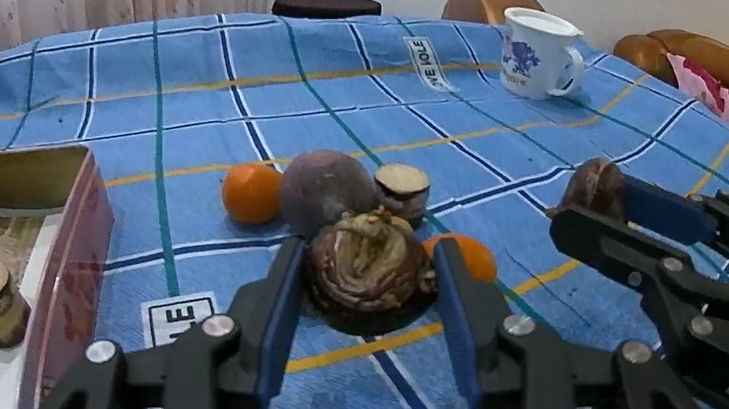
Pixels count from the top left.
1. The dark brown wrinkled fruit @ column 371, row 278 vs the dark stool @ column 316, row 5, which is nearer the lens?
1: the dark brown wrinkled fruit
2: the dark stool
1
2. the dark brown wrinkled fruit @ column 371, row 278, width
1: 3.6 in
2: 2.2 in
3: 1.4 in
4: 0.8 in
3
3. Measure how far the dark stool @ column 316, row 5 and the dark brown wrinkled fruit @ column 371, row 278 are from each other.
1: 139.9 in
2: 82.4 in
2
